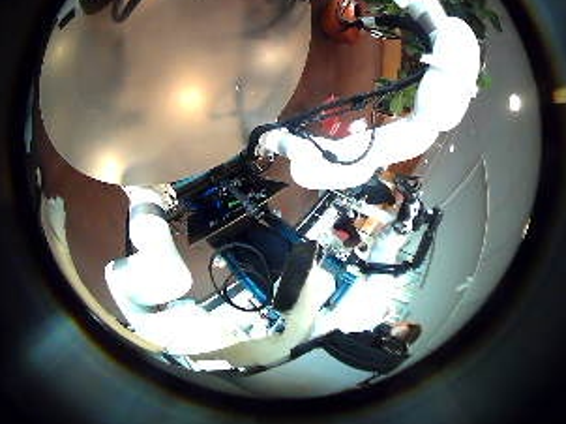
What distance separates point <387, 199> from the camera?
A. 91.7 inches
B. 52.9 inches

A

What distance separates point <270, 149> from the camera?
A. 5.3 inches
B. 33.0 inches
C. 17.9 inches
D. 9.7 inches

C

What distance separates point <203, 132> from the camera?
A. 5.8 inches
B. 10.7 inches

B

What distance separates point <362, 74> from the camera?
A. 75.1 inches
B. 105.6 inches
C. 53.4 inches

A

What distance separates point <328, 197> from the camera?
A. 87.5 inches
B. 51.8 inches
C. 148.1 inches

C

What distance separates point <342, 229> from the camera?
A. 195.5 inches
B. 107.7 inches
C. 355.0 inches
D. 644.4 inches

B

